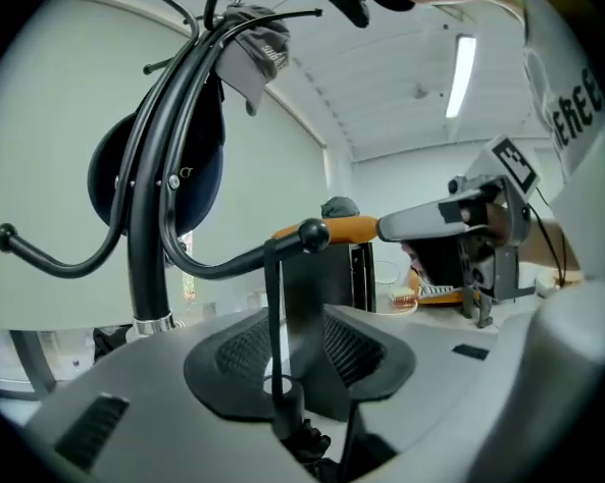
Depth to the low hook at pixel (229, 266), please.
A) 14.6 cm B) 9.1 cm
B)
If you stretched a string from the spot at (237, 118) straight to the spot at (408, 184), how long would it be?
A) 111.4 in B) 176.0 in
A)
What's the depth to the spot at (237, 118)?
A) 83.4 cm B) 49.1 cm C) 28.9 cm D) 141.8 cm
A)
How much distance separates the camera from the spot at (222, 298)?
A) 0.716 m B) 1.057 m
A)
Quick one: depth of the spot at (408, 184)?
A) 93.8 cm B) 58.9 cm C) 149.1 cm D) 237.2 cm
D)
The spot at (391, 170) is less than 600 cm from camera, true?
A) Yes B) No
A)
